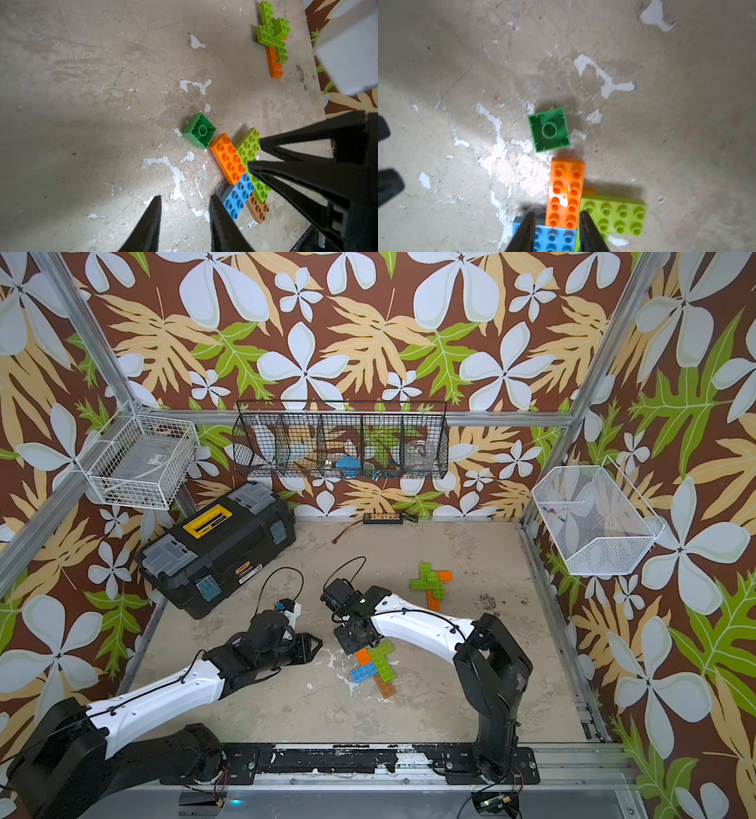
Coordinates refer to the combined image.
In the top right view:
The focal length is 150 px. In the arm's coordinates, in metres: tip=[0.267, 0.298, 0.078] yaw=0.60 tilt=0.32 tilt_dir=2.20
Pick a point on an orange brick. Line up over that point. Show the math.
Orange brick: at (565, 186)
Going straight down, the gripper lands at: (557, 184)
Gap right in the image: about 0.007 m
Gap up in the image: about -0.002 m
Image right, in the arm's axes = (cos(yaw), sin(yaw)) = (cos(0.60), sin(0.60)) = (0.825, 0.565)
Image up, in the arm's axes = (-sin(yaw), cos(yaw)) = (-0.565, 0.825)
Move = gap right * image right + gap up * image up = 0.007 * (0.825, 0.565) + (-0.002) * (-0.565, 0.825) = (0.007, 0.002) m
Target = tip + move = (0.267, 0.298) + (0.007, 0.002) = (0.274, 0.300) m
Distance to move = sqrt(0.007^2 + 0.002^2) = 0.007 m
Lined up before the move (within 0.02 m)? 0.007 < 0.02, so yes
